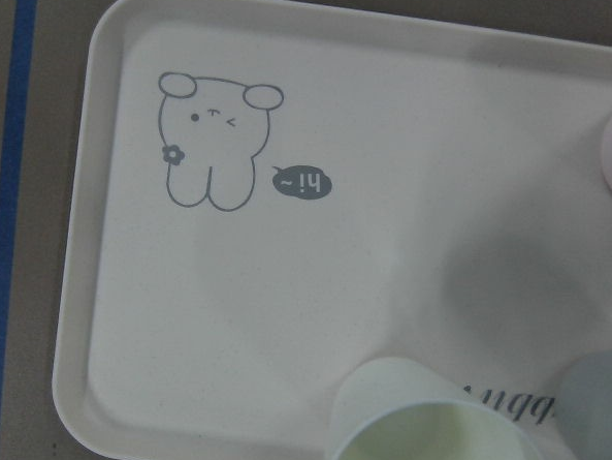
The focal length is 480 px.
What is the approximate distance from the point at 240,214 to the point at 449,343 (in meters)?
0.12

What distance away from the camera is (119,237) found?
224 millimetres

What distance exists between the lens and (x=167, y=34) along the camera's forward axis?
0.721 feet

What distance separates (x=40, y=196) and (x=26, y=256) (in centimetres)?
2.9

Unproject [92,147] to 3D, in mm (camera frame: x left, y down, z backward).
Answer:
(97, -37, -218)

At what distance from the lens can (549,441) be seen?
0.23m

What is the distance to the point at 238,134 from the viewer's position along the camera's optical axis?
0.22m

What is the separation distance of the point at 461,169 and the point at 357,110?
5.5 cm

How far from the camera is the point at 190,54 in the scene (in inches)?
8.67

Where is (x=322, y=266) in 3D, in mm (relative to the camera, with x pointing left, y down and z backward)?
(-8, 17, -224)

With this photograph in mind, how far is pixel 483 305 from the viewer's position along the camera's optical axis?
22.4cm

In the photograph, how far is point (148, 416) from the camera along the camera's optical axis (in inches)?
8.97

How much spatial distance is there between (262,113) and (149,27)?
64 mm

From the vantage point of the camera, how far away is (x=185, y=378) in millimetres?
227

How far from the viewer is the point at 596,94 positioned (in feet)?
0.72

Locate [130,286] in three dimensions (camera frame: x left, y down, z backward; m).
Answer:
(0.082, 0.027, -0.225)

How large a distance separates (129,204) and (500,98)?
0.18m

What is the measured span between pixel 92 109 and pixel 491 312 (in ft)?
0.67
